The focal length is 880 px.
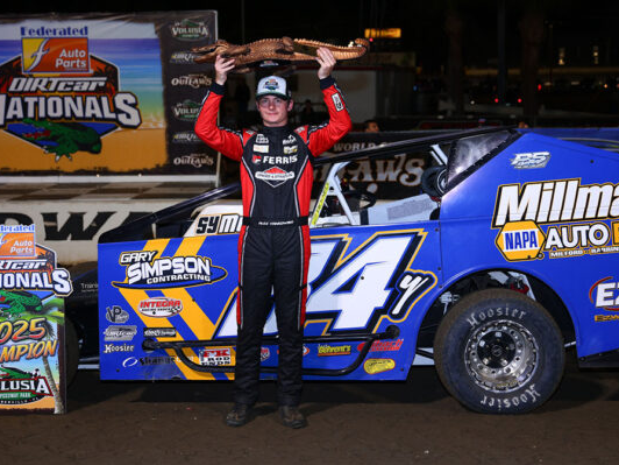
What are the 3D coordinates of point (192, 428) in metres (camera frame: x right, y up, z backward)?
(-0.67, -1.12, -5.08)

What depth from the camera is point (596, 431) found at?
4.87m

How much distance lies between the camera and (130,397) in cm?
570

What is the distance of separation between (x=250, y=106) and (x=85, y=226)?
22.9 metres

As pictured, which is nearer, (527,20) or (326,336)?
(326,336)

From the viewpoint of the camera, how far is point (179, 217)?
568cm

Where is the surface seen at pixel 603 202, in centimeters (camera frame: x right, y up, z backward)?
(168, 17, -498)

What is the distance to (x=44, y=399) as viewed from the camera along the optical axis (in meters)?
5.30

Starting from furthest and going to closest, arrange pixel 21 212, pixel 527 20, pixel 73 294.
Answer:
pixel 527 20 > pixel 21 212 > pixel 73 294

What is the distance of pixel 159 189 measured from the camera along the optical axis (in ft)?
36.3

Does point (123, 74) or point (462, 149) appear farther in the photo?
point (123, 74)

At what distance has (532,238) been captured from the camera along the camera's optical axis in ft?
16.4

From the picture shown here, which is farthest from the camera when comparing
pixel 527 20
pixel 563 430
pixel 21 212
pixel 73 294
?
pixel 527 20

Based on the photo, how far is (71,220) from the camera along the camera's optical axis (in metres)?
9.94

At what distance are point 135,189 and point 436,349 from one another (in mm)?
6852

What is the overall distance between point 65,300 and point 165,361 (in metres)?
0.91

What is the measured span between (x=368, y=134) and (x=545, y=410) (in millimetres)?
4786

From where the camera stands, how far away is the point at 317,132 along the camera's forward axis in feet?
16.6

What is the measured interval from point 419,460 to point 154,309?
5.90 feet

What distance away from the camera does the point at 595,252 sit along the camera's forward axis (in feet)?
16.5

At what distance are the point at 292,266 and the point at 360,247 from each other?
0.43 meters

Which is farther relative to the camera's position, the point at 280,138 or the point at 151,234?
the point at 151,234

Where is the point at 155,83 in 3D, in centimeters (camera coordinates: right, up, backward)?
(-198, 192, -1139)
